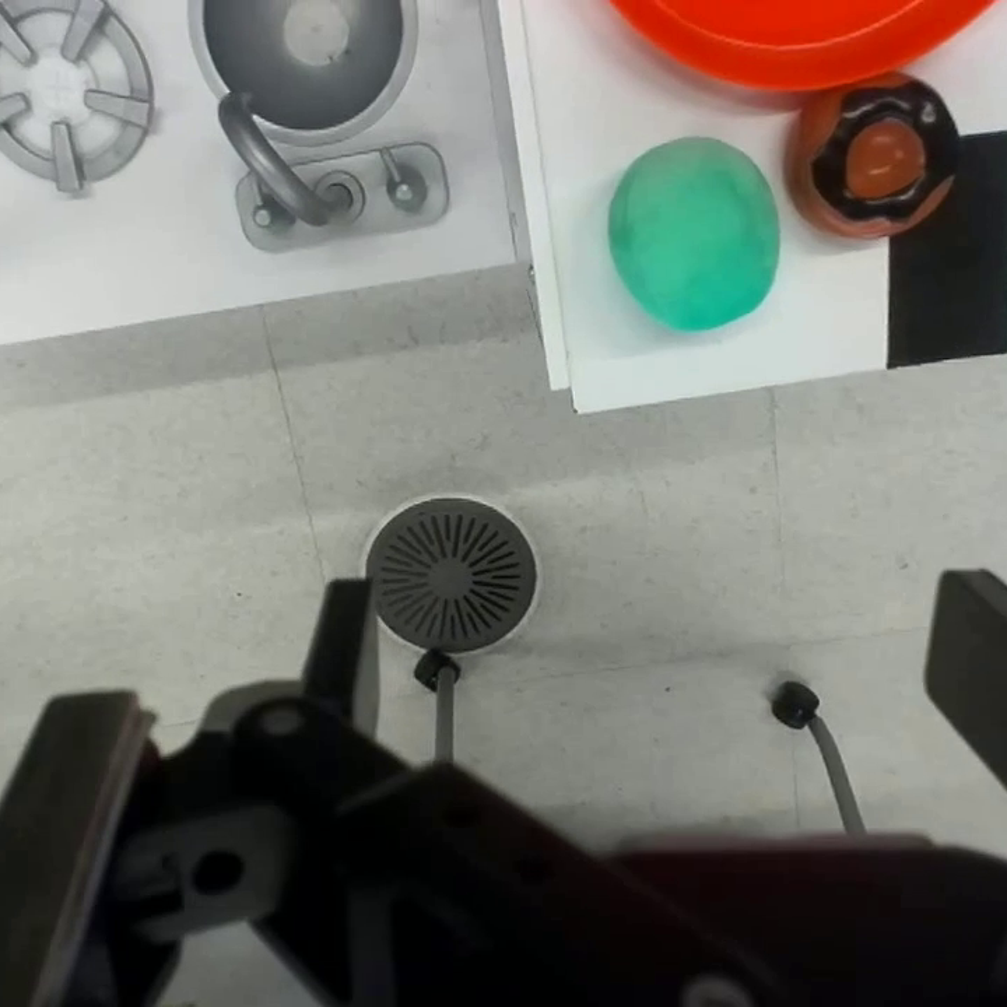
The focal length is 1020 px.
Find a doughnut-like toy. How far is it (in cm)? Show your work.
Location: (874, 154)
Opposite edges: (852, 85), (894, 233)
Size in pixels = √((894 - 852)² + (233 - 85)²) = 154 px
Physical size ≈ 5.5 cm
Distance from the camera = focal length · physical size / size in pixels = 1020 · 5.5 / 154 = 36.4 cm
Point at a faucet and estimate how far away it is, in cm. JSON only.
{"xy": [270, 161], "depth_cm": 60.7}
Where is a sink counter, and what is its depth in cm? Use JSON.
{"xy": [70, 265], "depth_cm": 78.5}
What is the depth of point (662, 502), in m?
1.317
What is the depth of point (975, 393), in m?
1.261
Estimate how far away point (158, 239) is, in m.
0.777
